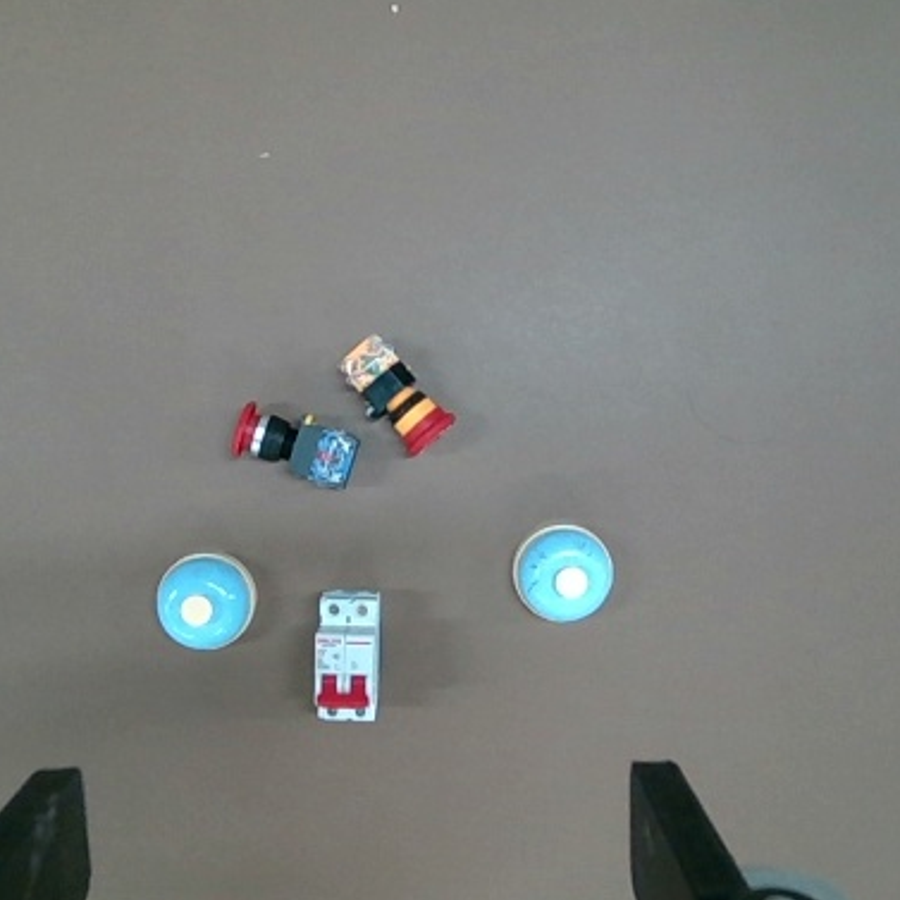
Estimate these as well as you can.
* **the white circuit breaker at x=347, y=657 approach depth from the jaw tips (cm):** 37.9
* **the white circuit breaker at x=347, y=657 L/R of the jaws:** left
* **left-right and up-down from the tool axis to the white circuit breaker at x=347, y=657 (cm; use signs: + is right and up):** (-2.8, -11.2)
